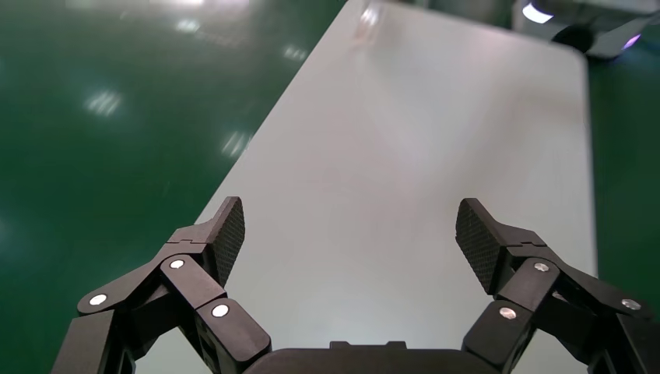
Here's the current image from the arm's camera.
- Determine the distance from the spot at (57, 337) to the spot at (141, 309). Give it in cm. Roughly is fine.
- 42cm
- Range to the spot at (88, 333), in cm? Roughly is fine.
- 8cm
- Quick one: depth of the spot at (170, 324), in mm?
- 105mm
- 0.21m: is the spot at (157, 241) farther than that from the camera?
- yes
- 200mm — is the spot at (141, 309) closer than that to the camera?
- yes
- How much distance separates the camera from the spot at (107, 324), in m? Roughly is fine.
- 0.08m
